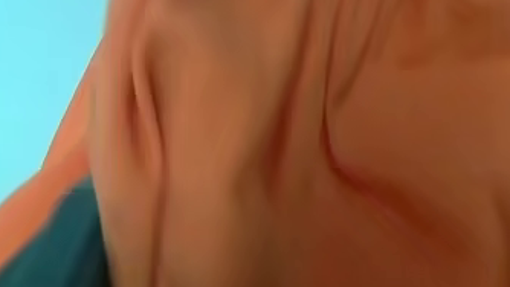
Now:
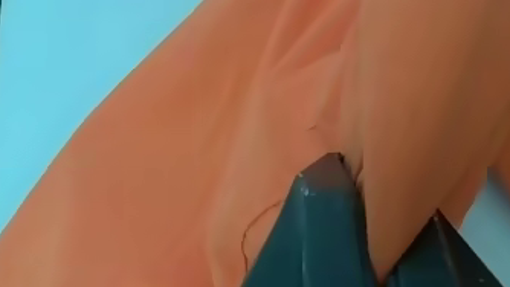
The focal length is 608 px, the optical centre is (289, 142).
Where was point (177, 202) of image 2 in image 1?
out of view
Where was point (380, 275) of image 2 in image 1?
on the gripper
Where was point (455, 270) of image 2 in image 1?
on the gripper
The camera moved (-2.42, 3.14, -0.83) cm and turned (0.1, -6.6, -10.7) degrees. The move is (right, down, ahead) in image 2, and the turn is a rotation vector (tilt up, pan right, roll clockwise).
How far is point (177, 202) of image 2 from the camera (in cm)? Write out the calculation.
In image 1: out of view, so can't triangulate
Depth ≈ 14.7 cm
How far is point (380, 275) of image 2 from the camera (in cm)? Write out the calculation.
In image 1: it moves with the camera, so can't triangulate
Depth ≈ 7.0 cm
